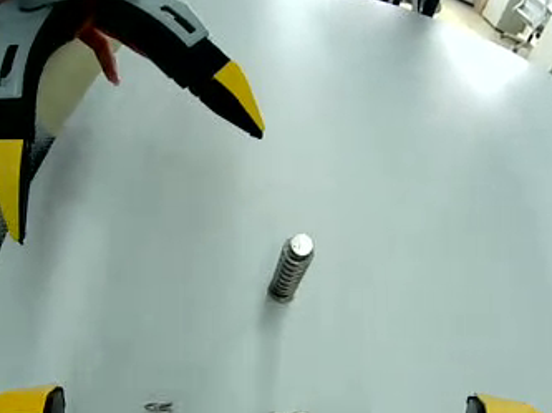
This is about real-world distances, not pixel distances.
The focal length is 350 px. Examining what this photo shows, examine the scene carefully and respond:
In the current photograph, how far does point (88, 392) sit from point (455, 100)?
0.475m

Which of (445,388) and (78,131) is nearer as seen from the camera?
(445,388)

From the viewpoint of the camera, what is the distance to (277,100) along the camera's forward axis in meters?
0.324

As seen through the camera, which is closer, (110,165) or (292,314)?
(292,314)

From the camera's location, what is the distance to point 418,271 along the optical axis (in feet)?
0.775

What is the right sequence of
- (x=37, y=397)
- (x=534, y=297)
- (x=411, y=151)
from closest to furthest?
1. (x=37, y=397)
2. (x=534, y=297)
3. (x=411, y=151)

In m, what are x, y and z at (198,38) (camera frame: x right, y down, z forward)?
(-0.044, -0.098, 0.185)

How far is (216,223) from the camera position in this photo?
0.234 metres

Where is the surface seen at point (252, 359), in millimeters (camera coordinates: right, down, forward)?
(-12, 86, 185)

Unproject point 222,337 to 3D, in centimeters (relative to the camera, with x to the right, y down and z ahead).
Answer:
(-3.0, 7.5, 18.9)

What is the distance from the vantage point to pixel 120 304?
18.9 centimetres

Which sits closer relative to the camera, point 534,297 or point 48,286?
point 48,286

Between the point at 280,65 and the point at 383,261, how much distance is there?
242mm

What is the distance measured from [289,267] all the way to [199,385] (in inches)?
3.23

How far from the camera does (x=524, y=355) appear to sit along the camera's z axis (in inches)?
8.11

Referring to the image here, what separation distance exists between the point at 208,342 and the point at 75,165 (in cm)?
17.5

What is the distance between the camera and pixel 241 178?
26.0 centimetres

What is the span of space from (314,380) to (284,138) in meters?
0.192

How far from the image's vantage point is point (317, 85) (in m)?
0.350

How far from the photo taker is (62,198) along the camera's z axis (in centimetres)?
22.5

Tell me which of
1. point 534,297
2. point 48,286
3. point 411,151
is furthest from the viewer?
point 411,151

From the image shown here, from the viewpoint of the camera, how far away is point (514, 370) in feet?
0.650
